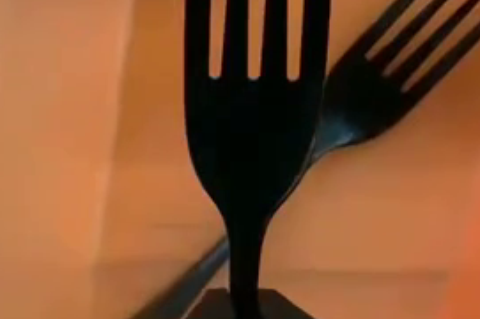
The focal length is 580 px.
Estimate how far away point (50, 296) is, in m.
0.206
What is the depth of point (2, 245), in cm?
20.5
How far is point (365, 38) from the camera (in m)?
0.154
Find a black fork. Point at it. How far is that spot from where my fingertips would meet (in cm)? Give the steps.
Where the fingertips would meet: at (255, 316), depth ≈ 10.9 cm
Black fork: at (250, 116), depth ≈ 10.0 cm
Ahead = object depth − fingertip depth = 10.0 − 10.9 = -0.9 cm
Right of the fingertips ≈ -0.2 cm
Down from the fingertips ≈ -3.6 cm
Total distance = √(ahead² + right² + down²) = √((-0.9)² + (-0.2)² + (-3.6)²) = 3.7 cm
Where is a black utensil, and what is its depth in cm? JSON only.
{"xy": [369, 94], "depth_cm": 15.7}
